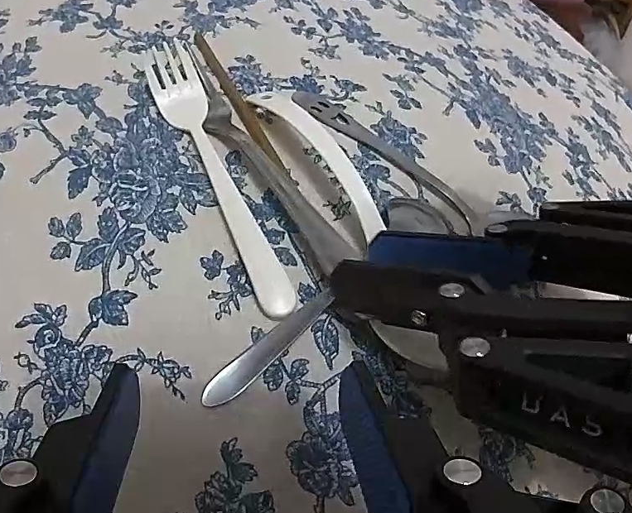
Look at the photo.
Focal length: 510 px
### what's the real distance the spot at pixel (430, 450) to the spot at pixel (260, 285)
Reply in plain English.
Roughly 112 millimeters.

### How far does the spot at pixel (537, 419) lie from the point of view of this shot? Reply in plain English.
Estimated at 97 millimeters.

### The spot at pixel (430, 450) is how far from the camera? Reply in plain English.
88 millimeters from the camera.

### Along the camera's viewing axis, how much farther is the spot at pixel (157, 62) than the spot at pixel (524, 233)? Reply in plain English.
94 millimeters farther.

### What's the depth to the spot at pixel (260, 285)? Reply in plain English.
It's 189 millimeters away.

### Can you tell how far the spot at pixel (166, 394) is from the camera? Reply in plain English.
About 159 millimeters.

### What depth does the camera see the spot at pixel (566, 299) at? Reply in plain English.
Maybe 116 millimeters.

